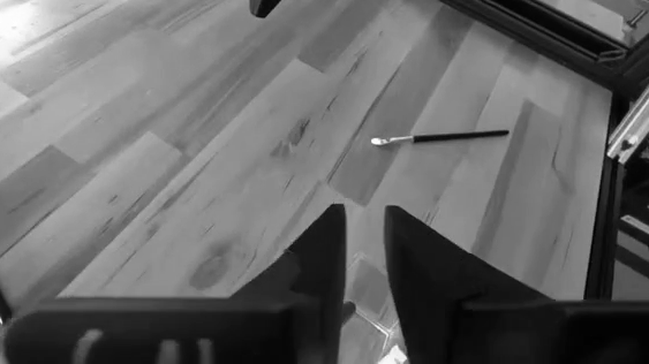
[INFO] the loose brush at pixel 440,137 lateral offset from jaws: Right 3.4 inches.
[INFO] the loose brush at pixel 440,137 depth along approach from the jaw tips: 9.5 inches.
